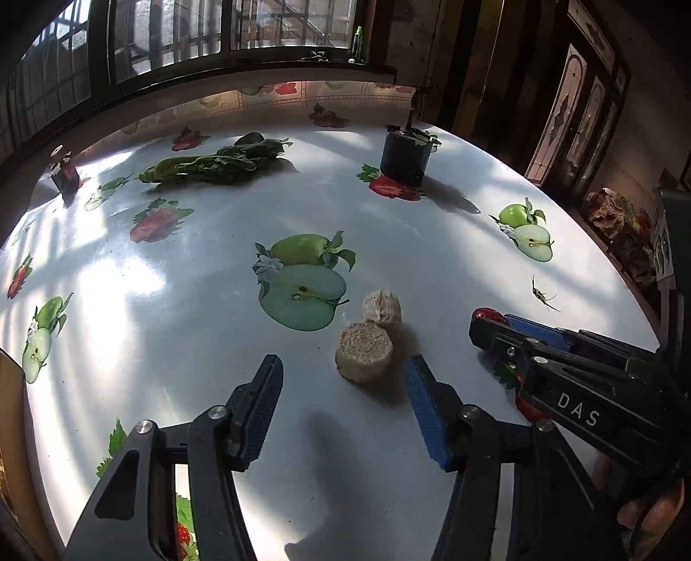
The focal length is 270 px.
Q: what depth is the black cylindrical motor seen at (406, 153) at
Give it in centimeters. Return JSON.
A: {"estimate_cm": 27}
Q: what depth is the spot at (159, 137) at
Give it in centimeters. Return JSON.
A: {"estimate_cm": 36}
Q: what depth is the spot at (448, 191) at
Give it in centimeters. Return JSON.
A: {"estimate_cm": 30}
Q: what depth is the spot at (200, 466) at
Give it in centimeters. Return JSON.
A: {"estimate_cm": 5}
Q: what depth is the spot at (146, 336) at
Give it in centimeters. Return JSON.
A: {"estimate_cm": 14}
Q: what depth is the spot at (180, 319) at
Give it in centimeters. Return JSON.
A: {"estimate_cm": 15}
